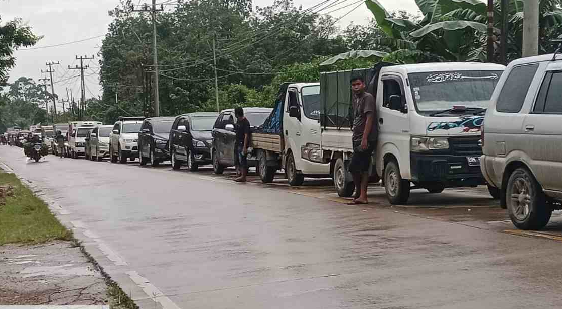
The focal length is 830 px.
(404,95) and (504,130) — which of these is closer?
(504,130)

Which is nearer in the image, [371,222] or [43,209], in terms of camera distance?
[371,222]

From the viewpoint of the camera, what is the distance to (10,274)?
8.57 metres

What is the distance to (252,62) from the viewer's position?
65.2 metres

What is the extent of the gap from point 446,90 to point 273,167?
24.6ft

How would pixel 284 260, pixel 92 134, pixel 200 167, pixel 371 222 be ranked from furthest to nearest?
1. pixel 92 134
2. pixel 200 167
3. pixel 371 222
4. pixel 284 260

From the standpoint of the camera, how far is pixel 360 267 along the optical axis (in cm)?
780

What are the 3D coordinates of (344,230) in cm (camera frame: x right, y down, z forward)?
(79, 95, 1044)

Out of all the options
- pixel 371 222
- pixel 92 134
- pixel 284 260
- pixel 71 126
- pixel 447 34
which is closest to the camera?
pixel 284 260

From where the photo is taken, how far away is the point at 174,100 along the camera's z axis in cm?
6451

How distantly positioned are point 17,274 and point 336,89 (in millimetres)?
8282

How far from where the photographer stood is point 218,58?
64.5 m

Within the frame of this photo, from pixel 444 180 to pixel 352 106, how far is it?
108 inches

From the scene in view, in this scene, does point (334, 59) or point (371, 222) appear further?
point (334, 59)

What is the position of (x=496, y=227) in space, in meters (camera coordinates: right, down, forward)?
(2.59, 0.88, 10.03)

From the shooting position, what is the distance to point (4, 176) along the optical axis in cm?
2792

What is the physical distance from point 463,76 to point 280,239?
185 inches

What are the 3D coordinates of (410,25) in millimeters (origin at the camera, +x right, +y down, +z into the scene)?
(3993, -3978, 25634)

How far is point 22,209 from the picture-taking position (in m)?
15.1

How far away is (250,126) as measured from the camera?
21.1 metres

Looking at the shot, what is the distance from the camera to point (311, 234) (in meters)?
10.2

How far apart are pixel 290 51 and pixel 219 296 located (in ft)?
185

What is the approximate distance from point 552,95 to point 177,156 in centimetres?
1979
